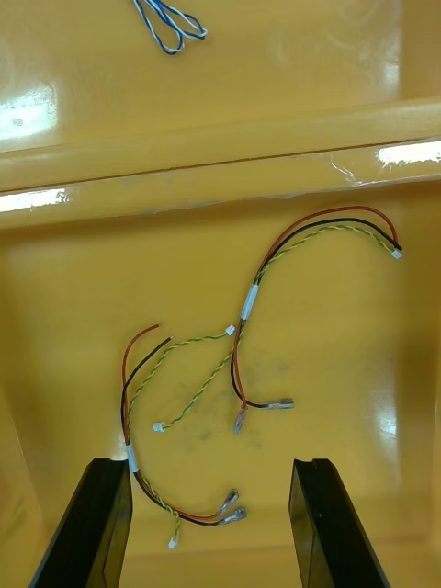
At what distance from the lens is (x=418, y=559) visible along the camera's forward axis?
274 millimetres

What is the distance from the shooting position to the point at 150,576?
281 mm

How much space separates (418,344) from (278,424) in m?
0.108

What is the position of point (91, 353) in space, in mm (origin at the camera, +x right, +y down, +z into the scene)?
(-81, 40, 243)

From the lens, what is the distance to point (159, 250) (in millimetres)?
224

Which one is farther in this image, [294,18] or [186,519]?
[186,519]

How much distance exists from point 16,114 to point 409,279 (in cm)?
25.4

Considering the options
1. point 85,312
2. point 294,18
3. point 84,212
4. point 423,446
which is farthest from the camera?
point 423,446

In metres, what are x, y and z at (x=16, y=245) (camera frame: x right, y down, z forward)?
(-0.122, -0.030, 0.225)

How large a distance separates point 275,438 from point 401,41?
0.254 metres

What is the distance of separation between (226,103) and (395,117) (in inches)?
3.72

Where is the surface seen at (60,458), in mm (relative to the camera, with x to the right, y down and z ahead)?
(-113, 122, 266)

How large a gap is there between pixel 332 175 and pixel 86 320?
0.171 m

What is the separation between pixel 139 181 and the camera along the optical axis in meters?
0.152

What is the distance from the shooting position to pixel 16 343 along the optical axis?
0.793ft

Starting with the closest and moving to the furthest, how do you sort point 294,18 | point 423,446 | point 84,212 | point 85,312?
point 84,212 < point 294,18 < point 85,312 < point 423,446

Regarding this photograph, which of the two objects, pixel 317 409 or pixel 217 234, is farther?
pixel 317 409

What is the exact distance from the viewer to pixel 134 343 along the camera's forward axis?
24.0 cm

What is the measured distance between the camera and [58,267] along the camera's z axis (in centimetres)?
22.8

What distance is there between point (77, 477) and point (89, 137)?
23.9 cm

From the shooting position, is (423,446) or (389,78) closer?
(389,78)

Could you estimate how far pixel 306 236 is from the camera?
220 mm

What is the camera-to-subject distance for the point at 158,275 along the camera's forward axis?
22.8 centimetres
